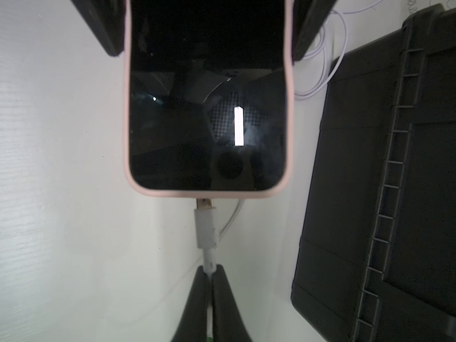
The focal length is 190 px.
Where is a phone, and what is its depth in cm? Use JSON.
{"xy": [209, 148], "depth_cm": 7.8}
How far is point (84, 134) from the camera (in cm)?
17.1
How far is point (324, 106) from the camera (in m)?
0.314
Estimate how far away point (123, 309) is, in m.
0.202
